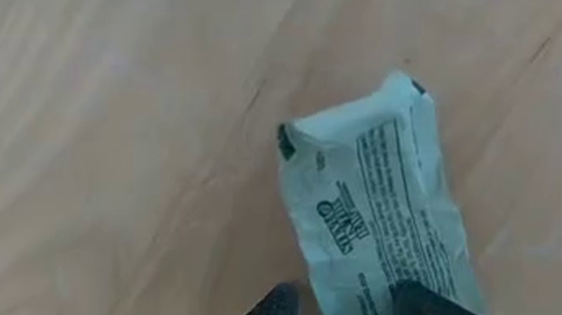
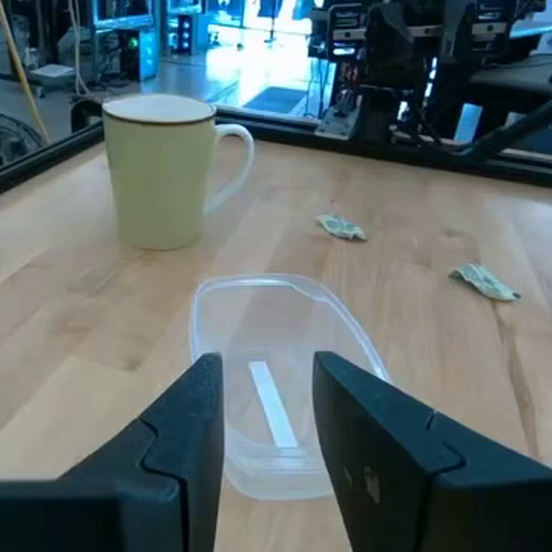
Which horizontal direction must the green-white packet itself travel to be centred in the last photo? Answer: Left
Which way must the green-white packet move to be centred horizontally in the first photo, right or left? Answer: Left
